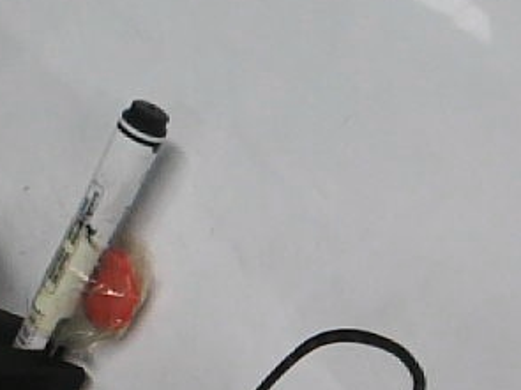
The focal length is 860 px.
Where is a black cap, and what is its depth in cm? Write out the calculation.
Location: (142, 117)
Endpoints: (128, 109), (166, 128)
Size in the image = √((166 − 128)² + (128 − 109)²) = 42 px
Actual size ≈ 1.3 cm
Depth = focal length × actual size ÷ size in the image = 860 × 1.3 ÷ 42 = 26.6 cm
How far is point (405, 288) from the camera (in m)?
0.23
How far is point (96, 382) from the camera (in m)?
0.32
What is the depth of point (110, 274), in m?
0.29
